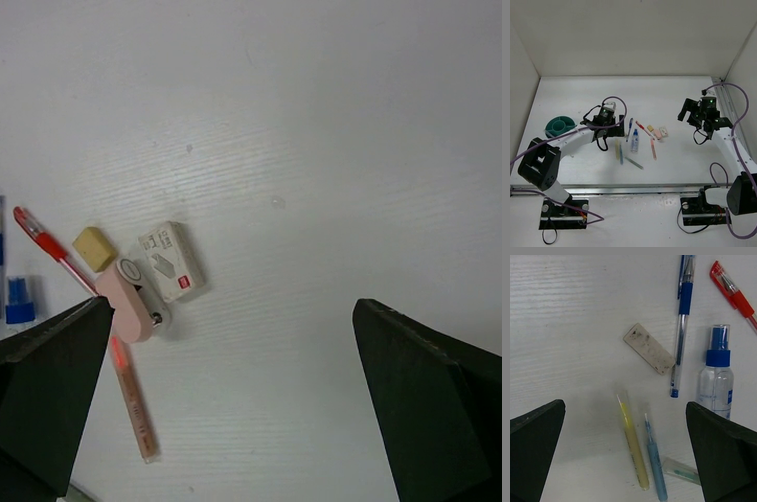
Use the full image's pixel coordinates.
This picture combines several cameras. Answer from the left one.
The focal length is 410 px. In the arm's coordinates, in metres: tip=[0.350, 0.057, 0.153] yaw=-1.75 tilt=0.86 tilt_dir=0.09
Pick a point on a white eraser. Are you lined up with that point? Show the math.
White eraser: pixel (170, 262)
Where the gripper would land, going straight down: (296, 271)
Error right in the picture ≈ -0.091 m
Error up in the picture ≈ 0.006 m
Picture right, in the arm's axes = (cos(yaw), sin(yaw)) = (cos(-1.75), sin(-1.75)) = (-0.178, -0.984)
Picture up, in the arm's axes = (-sin(yaw), cos(yaw)) = (0.984, -0.178)
Move = error right · picture right + error up · picture up = -0.091 · (-0.178, -0.984) + 0.006 · (0.984, -0.178) = (0.022, 0.088) m
New position = tip + move = (0.350, 0.057) + (0.022, 0.088) = (0.372, 0.145) m
Length of the move = √(0.022² + 0.088²) = 0.091 m
Lined up (within 0.02 m)? 0.091 ≥ 0.02, so no
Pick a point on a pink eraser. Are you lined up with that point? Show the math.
Pink eraser: pixel (134, 303)
Where the gripper would land, going straight down: (296, 271)
Error right in the picture ≈ -0.113 m
Error up in the picture ≈ -0.025 m
Picture right, in the arm's axes = (cos(yaw), sin(yaw)) = (cos(-1.75), sin(-1.75)) = (-0.178, -0.984)
Picture up, in the arm's axes = (-sin(yaw), cos(yaw)) = (0.984, -0.178)
Move = error right · picture right + error up · picture up = -0.113 · (-0.178, -0.984) + (-0.025) · (0.984, -0.178) = (-0.004, 0.116) m
New position = tip + move = (0.350, 0.057) + (-0.004, 0.116) = (0.346, 0.173) m
Length of the move = √((-0.004)² + 0.116²) = 0.116 m
Lined up (within 0.02 m)? 0.116 ≥ 0.02, so no
